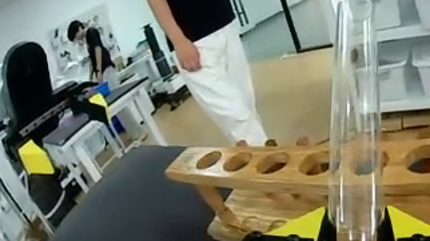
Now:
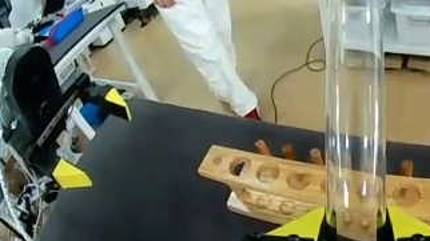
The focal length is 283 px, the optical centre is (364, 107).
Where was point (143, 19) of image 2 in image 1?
[172, 103]
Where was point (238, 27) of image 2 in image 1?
[266, 106]
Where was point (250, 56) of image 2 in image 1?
[279, 132]
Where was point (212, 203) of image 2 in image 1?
[197, 231]
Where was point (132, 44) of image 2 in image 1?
[163, 127]
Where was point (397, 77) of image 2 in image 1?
out of view
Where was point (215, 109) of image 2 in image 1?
hidden
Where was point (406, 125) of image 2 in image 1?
out of view
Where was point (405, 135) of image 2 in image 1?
out of view
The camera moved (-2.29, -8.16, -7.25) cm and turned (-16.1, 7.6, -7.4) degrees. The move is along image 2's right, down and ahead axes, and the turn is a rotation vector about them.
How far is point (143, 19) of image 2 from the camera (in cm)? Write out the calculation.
Same point in image 1: (172, 103)
Lens distortion: too large to triangulate
Depth by eye ≈ 262.4 cm
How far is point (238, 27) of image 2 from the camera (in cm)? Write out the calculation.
Same point in image 1: (266, 106)
Lens distortion: too large to triangulate
Depth by eye ≈ 221.7 cm
